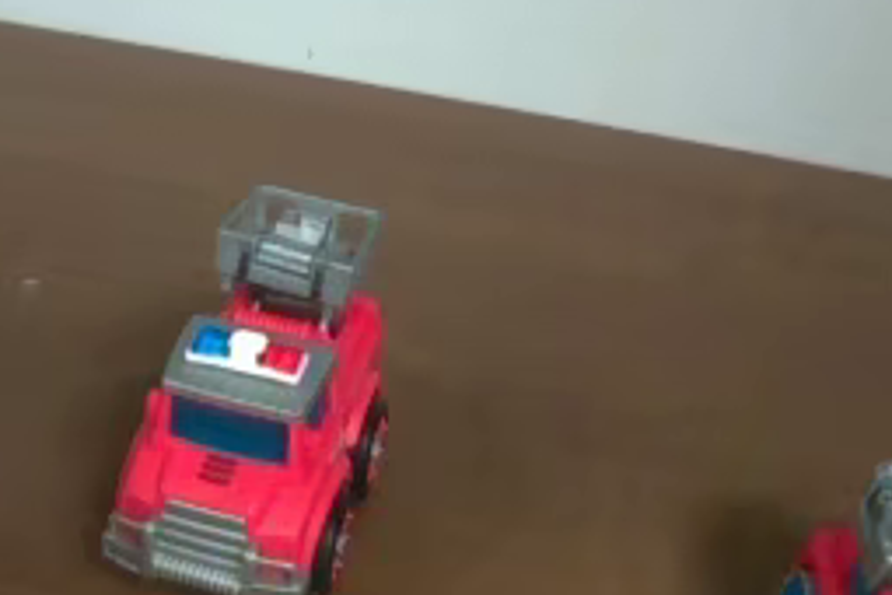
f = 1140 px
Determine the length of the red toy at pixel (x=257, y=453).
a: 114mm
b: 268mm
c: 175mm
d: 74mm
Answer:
a
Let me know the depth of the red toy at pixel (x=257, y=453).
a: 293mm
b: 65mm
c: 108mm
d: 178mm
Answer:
a
